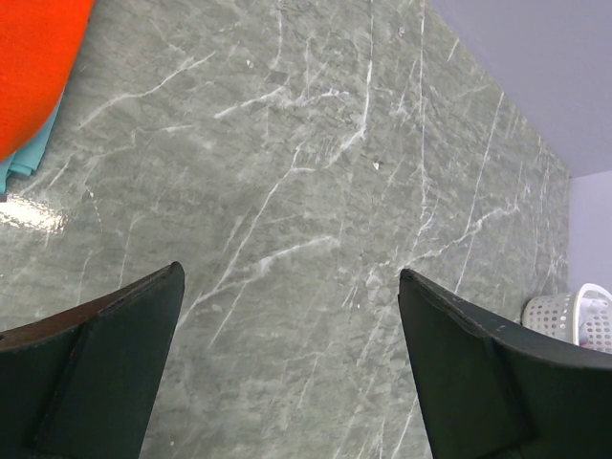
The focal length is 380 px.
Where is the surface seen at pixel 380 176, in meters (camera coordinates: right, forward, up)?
(0.087, 0.430, 0.064)

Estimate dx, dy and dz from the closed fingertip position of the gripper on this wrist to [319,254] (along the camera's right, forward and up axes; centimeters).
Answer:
(2.1, 21.4, -0.4)

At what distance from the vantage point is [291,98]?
36.0 cm

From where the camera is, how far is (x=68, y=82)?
245 mm

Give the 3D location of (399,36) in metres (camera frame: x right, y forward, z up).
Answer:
(0.122, 0.480, 0.252)

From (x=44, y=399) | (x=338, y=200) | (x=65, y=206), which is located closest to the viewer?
(x=44, y=399)

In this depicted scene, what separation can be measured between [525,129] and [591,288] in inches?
12.20

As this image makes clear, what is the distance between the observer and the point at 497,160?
0.618 m

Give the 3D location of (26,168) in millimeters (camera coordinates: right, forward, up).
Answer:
(-164, 218, 37)

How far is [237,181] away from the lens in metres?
0.316

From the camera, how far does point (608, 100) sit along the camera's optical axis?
0.637m

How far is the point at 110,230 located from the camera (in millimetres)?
252

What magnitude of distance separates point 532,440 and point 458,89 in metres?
0.587

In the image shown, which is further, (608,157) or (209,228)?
(608,157)

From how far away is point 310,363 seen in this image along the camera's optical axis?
0.344 m

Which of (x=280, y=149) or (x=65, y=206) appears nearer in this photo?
(x=65, y=206)

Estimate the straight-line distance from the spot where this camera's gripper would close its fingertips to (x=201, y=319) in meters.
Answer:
0.162

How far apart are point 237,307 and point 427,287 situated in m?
0.213

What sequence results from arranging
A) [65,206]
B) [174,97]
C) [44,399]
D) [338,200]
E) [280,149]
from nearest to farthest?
[44,399] → [65,206] → [174,97] → [280,149] → [338,200]

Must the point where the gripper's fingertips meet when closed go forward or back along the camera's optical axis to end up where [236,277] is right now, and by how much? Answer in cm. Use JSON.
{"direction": "forward", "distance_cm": 15.7}

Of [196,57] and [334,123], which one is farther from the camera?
[334,123]

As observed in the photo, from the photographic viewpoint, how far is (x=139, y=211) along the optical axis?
265mm

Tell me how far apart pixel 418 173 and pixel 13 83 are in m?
0.410

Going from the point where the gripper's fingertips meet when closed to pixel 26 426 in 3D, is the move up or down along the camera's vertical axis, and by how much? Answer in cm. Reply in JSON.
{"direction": "down", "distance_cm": 1.8}

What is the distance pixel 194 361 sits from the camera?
27.9 centimetres

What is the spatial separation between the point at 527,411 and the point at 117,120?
283 mm

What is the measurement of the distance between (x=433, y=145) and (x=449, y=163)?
0.138 feet
